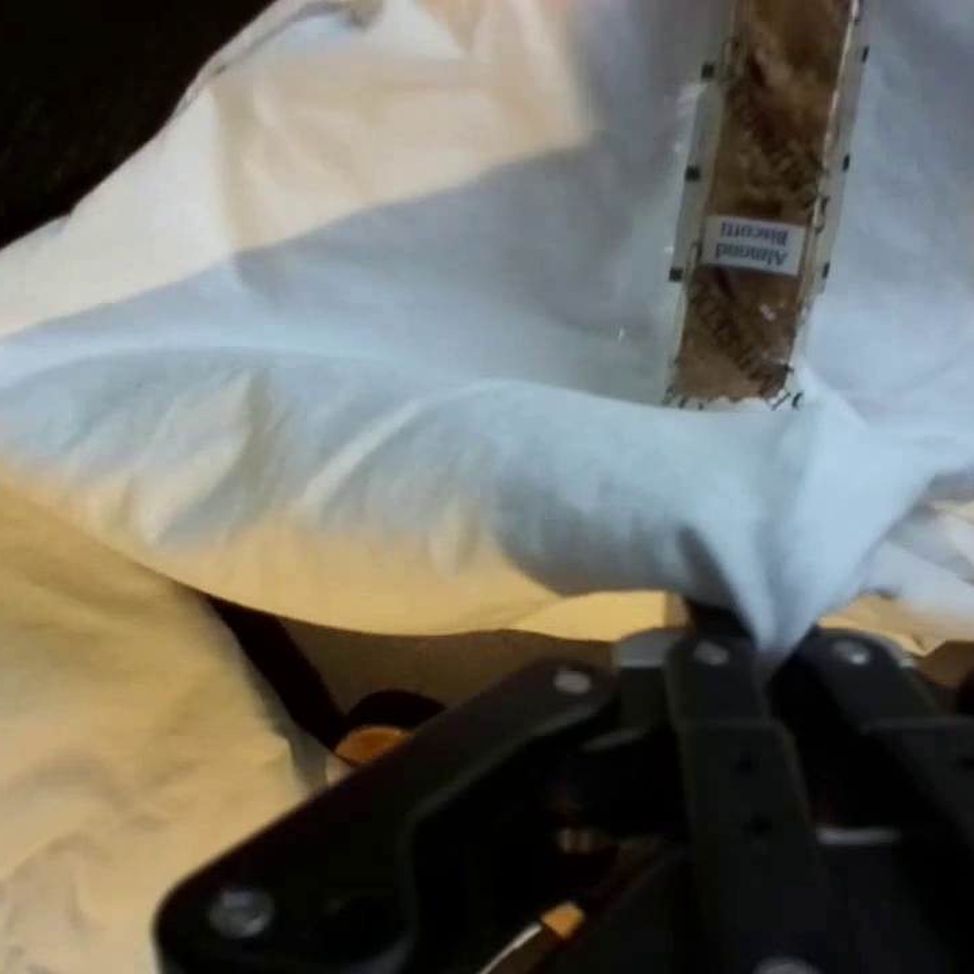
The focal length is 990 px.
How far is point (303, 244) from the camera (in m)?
0.26
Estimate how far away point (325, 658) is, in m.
0.33
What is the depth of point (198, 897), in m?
0.09
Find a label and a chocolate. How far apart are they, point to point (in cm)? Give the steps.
Label: pixel (756, 246), depth: about 23.4 cm
Chocolate: pixel (760, 160), depth: about 22.9 cm
Offset across the image: about 1.9 cm
Depth offset = 23.4 - 22.9 = 0.5 cm
Total distance = sqrt(offset across the image^2 + depth offset^2) = sqrt(1.9^2 + 0.5^2) = 2.0 cm
